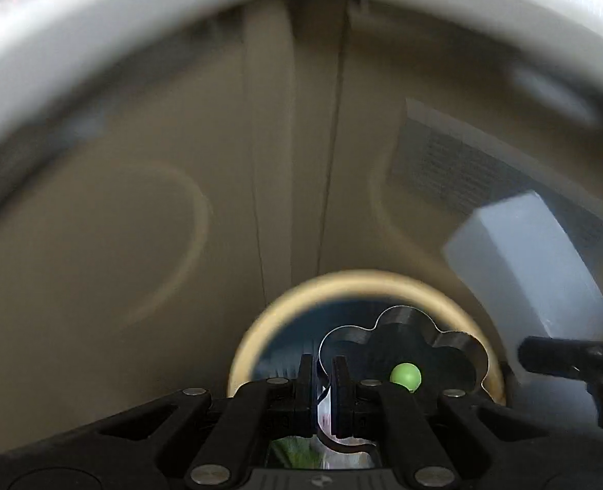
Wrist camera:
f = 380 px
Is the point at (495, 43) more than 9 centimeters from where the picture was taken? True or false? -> true
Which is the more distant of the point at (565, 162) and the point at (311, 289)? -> the point at (311, 289)
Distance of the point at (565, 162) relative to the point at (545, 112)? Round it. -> 4 centimeters
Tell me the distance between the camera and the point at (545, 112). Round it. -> 22 centimeters
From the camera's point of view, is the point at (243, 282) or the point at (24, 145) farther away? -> the point at (243, 282)
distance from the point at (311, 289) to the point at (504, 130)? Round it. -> 26 centimeters
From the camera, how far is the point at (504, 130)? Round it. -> 26 centimeters
